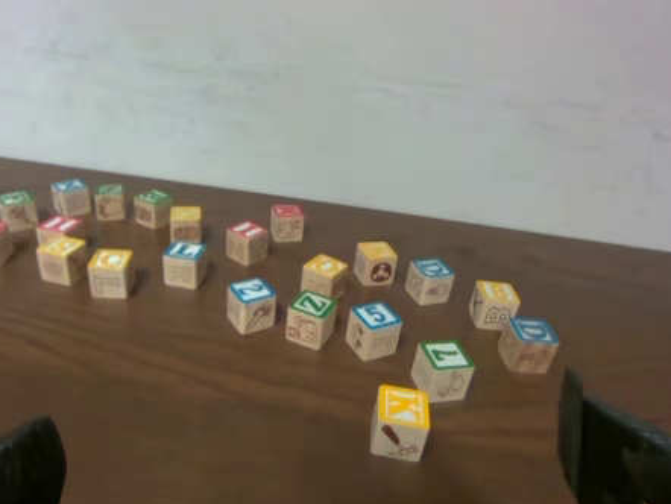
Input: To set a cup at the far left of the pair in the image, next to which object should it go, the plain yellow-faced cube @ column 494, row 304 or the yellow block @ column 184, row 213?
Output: the yellow block
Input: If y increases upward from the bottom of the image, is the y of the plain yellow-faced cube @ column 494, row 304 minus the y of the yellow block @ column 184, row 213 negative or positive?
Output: negative
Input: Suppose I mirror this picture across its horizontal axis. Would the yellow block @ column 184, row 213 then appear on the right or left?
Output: left
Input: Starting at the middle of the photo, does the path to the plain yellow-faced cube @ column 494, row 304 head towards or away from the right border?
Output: towards
